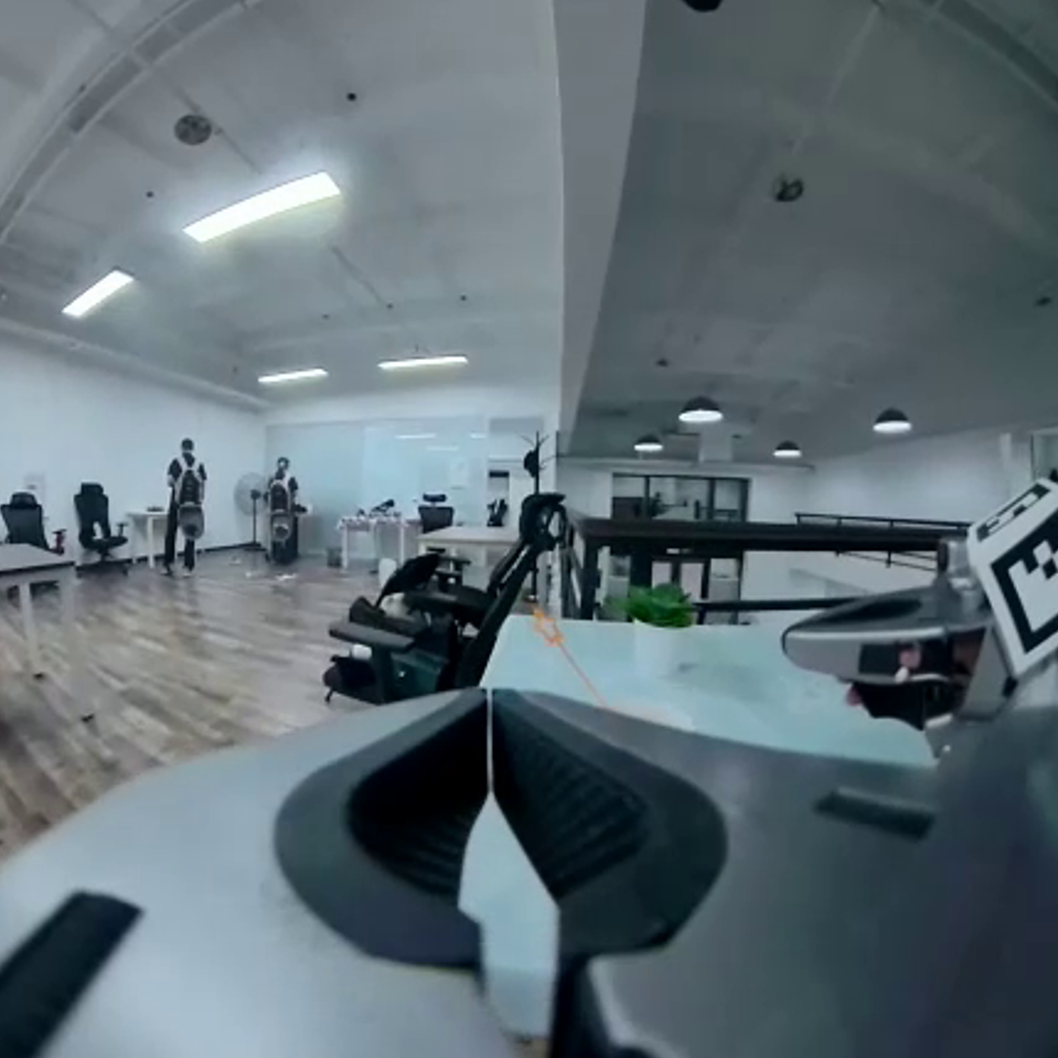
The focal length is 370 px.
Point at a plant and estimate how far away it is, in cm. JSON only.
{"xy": [668, 608], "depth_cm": 58.9}
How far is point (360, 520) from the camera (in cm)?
497.4
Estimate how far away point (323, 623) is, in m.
2.845
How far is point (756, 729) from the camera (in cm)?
41.2
